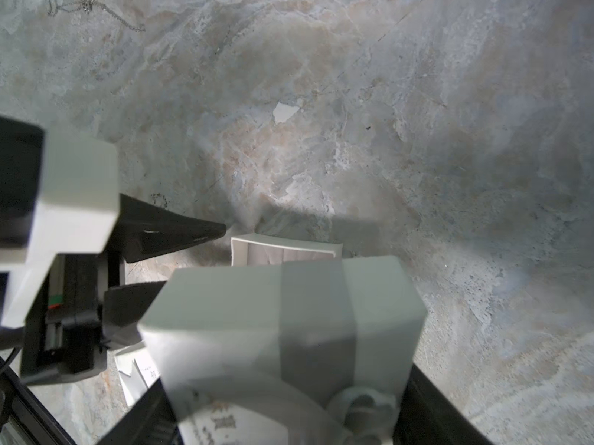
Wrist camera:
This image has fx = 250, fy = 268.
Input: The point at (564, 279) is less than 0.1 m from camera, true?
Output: Nope.
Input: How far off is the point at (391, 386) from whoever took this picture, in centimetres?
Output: Approx. 6.7 cm.
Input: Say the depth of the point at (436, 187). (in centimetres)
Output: Approx. 16.3 cm.
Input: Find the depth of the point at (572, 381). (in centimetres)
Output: Approx. 14.7 cm.
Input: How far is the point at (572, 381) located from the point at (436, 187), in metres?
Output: Approx. 0.125 m.
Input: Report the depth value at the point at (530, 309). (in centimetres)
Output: Approx. 15.2 cm.
